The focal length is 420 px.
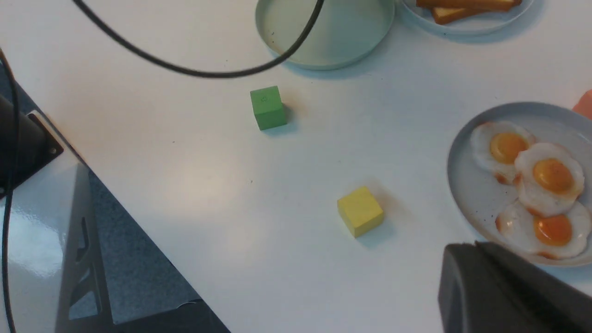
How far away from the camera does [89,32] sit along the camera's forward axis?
2.042ft

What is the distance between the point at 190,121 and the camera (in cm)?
53.7

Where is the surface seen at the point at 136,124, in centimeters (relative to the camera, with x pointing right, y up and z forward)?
(-21.8, 6.5, 54.3)

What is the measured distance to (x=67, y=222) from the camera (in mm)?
504

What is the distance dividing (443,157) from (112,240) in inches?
42.98

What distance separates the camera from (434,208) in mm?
456

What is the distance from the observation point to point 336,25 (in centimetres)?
57.7

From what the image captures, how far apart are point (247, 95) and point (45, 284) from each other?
1.058 feet

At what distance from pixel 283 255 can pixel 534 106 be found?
12.91 inches

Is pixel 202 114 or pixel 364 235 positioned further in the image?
pixel 202 114

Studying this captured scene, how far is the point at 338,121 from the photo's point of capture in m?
0.52

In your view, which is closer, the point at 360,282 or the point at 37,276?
the point at 360,282

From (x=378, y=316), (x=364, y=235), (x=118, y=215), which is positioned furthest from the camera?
(x=118, y=215)

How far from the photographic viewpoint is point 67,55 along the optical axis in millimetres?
608

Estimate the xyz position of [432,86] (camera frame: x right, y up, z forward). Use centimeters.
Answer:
(15.8, 10.9, 52.4)

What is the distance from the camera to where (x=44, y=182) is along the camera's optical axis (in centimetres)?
52.6

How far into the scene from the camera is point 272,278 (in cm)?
44.3

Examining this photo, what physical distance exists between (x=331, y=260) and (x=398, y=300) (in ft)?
0.26

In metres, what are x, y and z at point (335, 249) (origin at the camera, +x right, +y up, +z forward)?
(0.033, -0.080, 0.448)

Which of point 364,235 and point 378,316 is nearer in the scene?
point 378,316

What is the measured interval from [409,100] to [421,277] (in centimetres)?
21.7

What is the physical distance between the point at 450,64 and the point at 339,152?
18.6 cm

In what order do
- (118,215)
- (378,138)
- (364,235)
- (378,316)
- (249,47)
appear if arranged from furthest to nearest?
(118,215) > (249,47) > (378,138) > (364,235) > (378,316)
